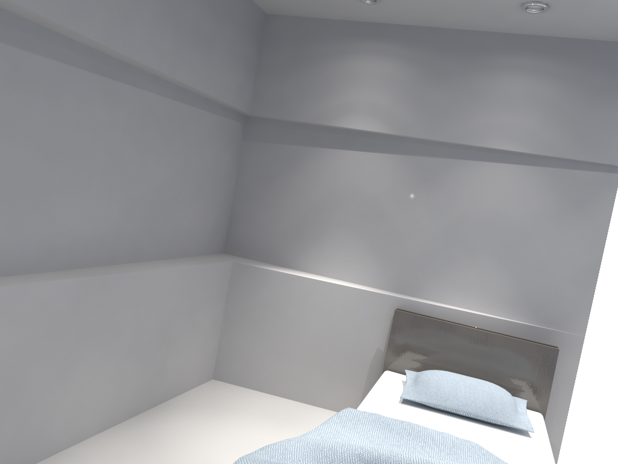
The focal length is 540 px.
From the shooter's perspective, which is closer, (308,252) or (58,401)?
(58,401)

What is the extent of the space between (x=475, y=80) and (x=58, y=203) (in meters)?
2.67

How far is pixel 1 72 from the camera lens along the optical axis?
2155mm

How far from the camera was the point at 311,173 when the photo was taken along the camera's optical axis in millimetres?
4023

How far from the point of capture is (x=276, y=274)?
12.7 feet

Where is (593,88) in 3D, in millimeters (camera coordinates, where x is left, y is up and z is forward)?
(-1788, 901, 3363)

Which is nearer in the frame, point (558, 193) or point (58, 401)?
point (58, 401)

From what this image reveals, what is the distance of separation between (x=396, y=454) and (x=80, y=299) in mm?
1643

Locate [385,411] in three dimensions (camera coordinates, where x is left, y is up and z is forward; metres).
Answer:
(-0.41, -0.95, 2.86)

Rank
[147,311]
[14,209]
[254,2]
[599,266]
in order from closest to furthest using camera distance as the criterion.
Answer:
[14,209]
[147,311]
[599,266]
[254,2]

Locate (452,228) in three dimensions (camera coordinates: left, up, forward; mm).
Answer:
(-993, 23, 3691)

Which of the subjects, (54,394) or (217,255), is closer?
(54,394)

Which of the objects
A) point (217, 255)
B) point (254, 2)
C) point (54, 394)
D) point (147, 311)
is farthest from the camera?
point (217, 255)

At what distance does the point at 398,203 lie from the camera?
12.5 feet

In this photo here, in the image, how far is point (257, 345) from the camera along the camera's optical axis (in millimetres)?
3916

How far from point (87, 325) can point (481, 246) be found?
2496mm

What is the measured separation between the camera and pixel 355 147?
391 cm

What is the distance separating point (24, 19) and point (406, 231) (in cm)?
260

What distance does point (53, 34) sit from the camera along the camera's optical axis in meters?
2.35

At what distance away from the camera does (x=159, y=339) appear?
10.8ft

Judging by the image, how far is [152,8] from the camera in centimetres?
275

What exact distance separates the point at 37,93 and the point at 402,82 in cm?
233

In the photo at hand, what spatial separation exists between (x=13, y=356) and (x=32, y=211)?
645mm
